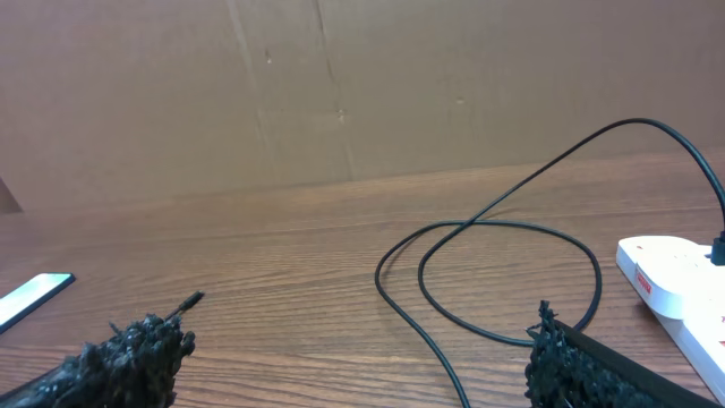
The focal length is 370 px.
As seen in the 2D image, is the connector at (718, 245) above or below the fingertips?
Above.

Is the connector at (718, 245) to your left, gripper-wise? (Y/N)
N.

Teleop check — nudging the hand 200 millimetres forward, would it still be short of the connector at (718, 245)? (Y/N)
N.

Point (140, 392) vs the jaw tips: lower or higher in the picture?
Lower.

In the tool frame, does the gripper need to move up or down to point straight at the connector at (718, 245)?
Down.

